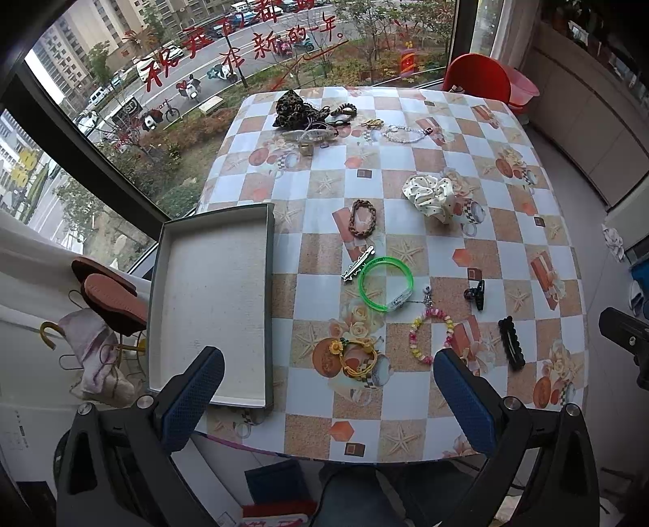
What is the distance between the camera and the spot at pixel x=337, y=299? Close to 34.6 centimeters.
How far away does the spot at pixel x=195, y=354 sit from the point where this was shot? It's about 33.5 centimeters away.
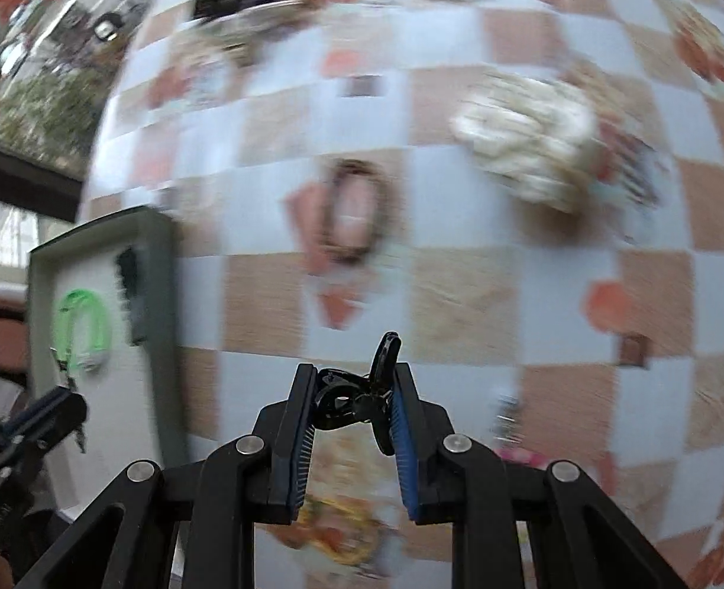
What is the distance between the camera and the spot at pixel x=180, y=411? Close to 23.5 centimeters.
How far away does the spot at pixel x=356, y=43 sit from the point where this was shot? It's about 23.5 centimeters away.
